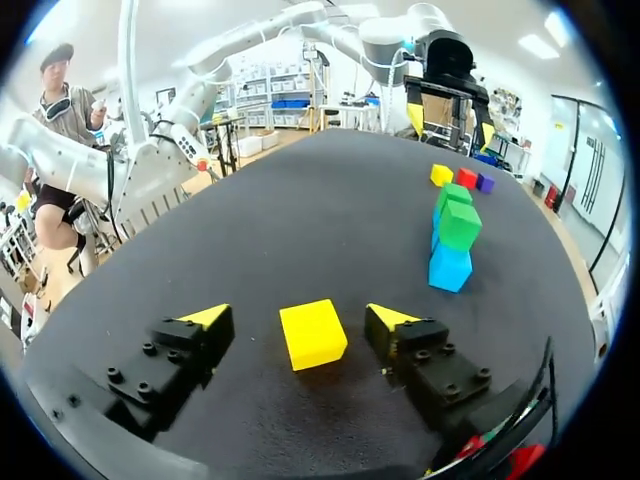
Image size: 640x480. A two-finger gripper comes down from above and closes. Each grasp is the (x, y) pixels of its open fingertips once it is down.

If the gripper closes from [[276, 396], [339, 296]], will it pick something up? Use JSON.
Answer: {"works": true}

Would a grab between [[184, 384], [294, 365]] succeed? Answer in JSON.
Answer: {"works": false, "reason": "finger_hits_object"}

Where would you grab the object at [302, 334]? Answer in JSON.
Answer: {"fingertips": [[270, 351], [351, 330]]}

